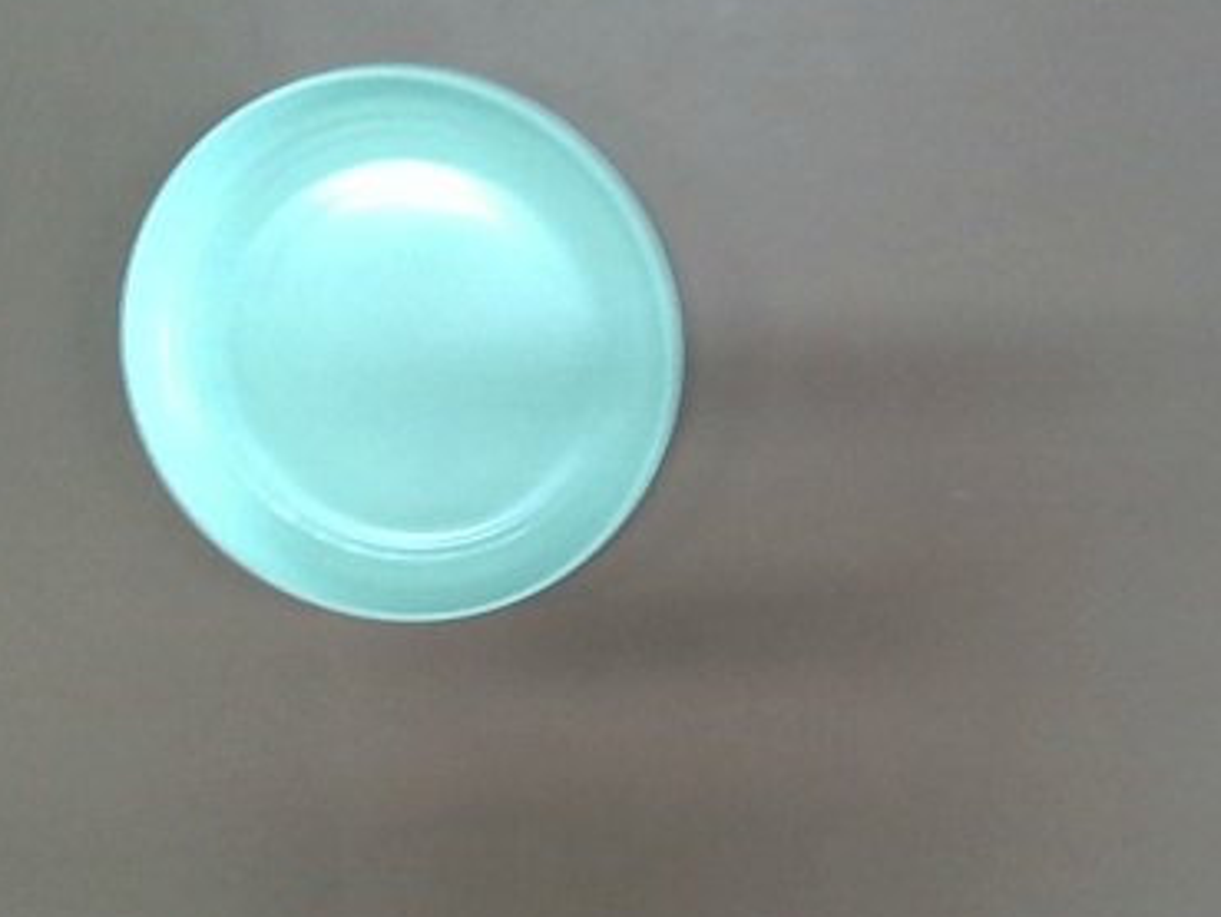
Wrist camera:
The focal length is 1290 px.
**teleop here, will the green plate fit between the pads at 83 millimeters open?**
nope

